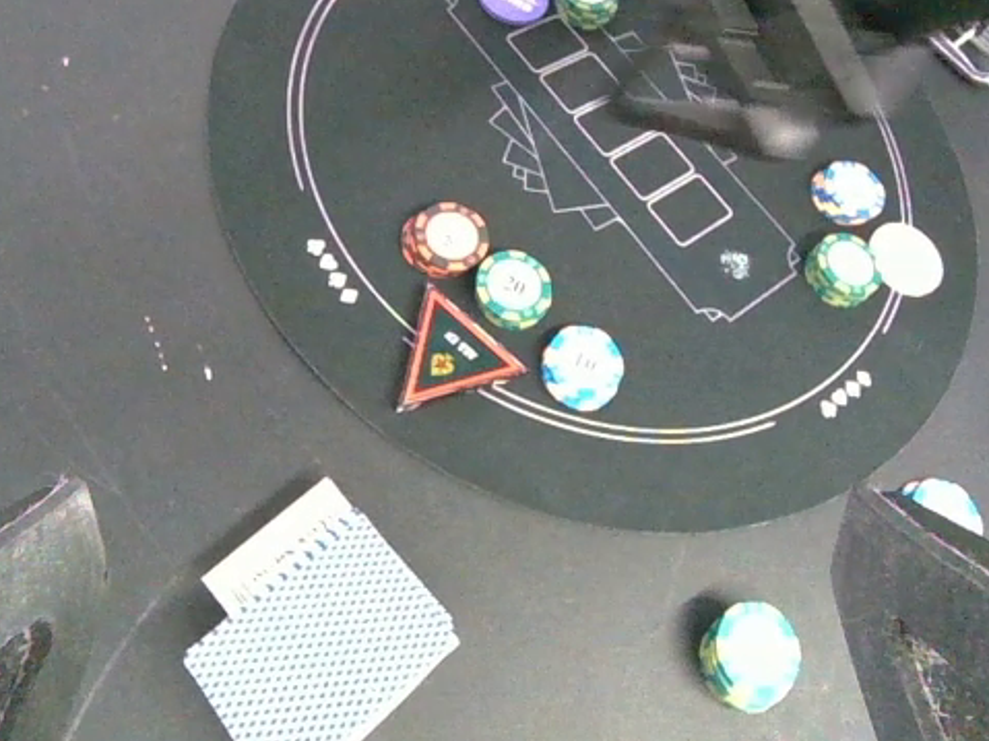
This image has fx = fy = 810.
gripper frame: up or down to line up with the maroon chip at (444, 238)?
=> down
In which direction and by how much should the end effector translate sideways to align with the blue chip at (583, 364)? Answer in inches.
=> 2.2 in right
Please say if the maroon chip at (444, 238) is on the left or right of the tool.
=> left
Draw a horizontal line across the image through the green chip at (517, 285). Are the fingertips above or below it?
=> below
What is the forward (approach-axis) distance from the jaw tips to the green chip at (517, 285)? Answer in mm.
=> 304 mm
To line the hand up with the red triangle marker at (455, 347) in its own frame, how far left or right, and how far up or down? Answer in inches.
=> 0.3 in left and 5.7 in down
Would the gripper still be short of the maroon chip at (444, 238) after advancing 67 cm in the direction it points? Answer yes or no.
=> no
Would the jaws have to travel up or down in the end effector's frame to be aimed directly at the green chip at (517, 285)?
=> down
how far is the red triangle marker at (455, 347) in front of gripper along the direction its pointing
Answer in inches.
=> 10.8 in
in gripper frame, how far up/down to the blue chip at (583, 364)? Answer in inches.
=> 6.1 in down
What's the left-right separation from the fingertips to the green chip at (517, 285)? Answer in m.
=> 0.024 m right
